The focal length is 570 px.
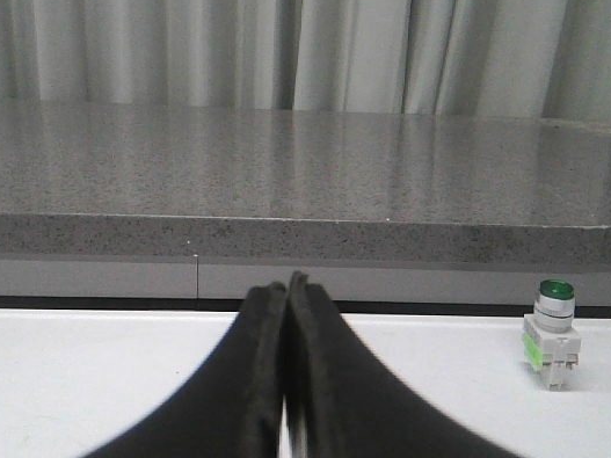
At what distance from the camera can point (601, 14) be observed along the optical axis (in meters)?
1.154

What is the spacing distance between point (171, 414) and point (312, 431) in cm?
1.8

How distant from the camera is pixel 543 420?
0.431 meters

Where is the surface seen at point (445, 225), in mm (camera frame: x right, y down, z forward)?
(129, -4, 530)

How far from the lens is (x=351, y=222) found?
1.721 feet

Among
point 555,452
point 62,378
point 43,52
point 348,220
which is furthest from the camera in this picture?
point 43,52

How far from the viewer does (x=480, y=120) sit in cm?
107.0

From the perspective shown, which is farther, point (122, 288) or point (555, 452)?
point (122, 288)

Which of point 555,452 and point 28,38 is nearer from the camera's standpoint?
point 555,452

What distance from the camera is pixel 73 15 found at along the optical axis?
1.073m

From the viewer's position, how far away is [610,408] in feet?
1.460

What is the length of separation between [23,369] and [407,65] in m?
0.899

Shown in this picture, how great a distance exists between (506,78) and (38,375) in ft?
3.441

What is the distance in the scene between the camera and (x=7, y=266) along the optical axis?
0.531 meters

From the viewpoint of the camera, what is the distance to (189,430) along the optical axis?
6.9 centimetres

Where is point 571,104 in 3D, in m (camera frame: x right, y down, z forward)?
(0.566, -0.266, 1.231)

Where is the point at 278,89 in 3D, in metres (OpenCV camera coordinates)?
(-0.053, -0.278, 1.120)

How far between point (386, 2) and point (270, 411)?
108.0 centimetres

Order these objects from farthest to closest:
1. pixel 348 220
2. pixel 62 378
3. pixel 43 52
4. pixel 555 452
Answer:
pixel 43 52, pixel 348 220, pixel 62 378, pixel 555 452

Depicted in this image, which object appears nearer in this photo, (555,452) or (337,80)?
(555,452)

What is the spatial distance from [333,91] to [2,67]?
665mm

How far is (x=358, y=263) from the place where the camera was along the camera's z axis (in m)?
0.542

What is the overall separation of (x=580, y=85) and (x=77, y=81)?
104.4 centimetres
